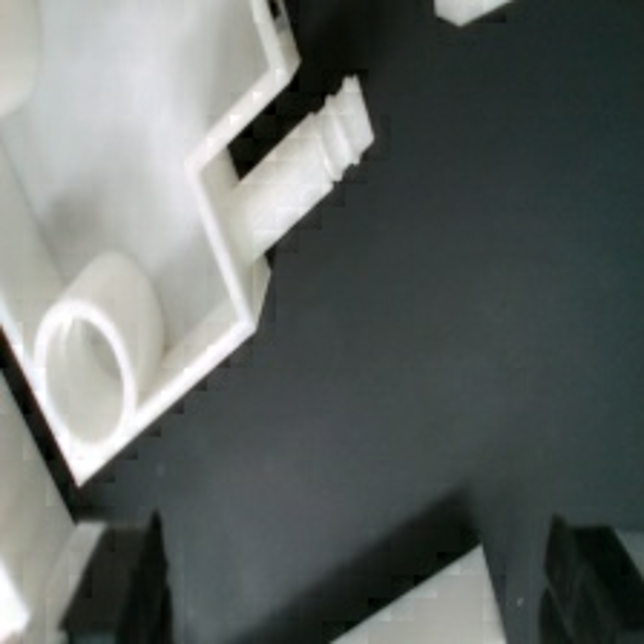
The spot at <182, 599> sits 20.1 cm from the camera.
The vector from the spot at <263, 470> to the bumpy peg seen at <317, 145> has a length of 8.4 cm.
Of the spot at <286, 524> and the bumpy peg seen at <317, 145>, nearest the camera position is the bumpy peg seen at <317, 145>.
